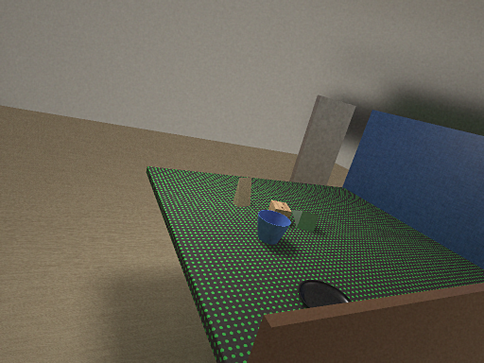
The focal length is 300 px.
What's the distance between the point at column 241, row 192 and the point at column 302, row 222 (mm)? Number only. 238
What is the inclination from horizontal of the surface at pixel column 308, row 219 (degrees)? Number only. 90
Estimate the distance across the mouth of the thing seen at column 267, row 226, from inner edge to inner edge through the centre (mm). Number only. 97
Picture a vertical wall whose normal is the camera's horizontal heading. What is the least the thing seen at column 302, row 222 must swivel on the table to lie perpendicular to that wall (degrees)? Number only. 1
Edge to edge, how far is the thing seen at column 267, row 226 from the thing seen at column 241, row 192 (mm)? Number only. 170
